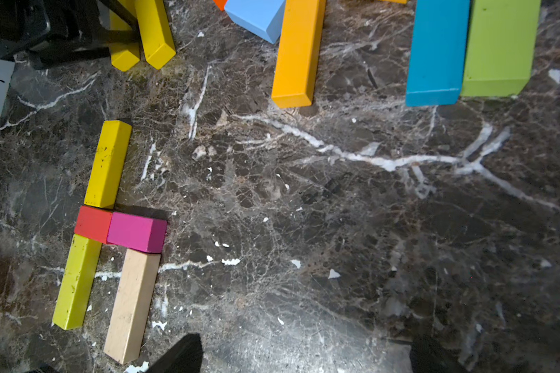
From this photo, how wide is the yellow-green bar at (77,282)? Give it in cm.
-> 3.2 centimetres
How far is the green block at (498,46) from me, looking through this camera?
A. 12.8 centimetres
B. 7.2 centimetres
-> A
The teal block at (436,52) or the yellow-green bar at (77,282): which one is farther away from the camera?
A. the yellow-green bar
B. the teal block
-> A
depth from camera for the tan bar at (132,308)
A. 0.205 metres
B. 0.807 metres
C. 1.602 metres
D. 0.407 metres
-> A
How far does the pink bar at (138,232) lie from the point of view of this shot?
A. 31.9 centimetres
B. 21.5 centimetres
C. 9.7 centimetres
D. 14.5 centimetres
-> B
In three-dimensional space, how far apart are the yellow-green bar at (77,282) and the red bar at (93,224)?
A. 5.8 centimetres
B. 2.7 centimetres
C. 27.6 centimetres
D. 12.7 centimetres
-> A
